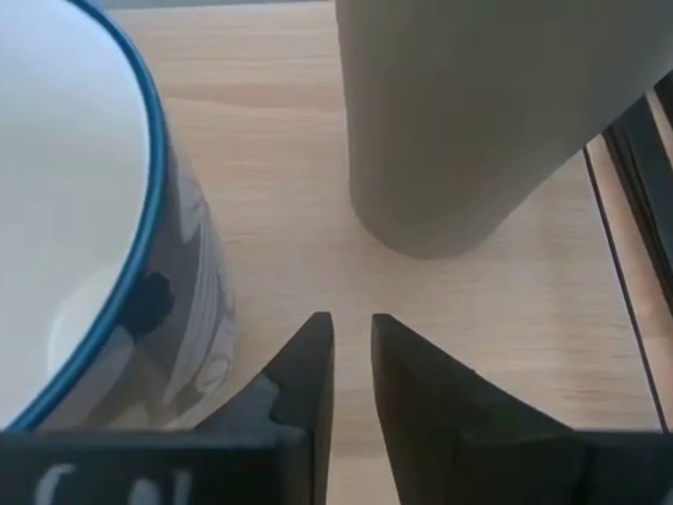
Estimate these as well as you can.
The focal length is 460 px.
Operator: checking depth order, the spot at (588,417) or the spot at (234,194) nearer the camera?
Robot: the spot at (588,417)
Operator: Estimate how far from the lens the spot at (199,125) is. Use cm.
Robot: 18.5 centimetres
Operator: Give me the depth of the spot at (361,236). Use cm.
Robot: 16.8 centimetres
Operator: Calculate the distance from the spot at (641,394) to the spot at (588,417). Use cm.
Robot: 2.0 centimetres
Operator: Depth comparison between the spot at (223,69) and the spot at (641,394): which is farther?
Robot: the spot at (223,69)
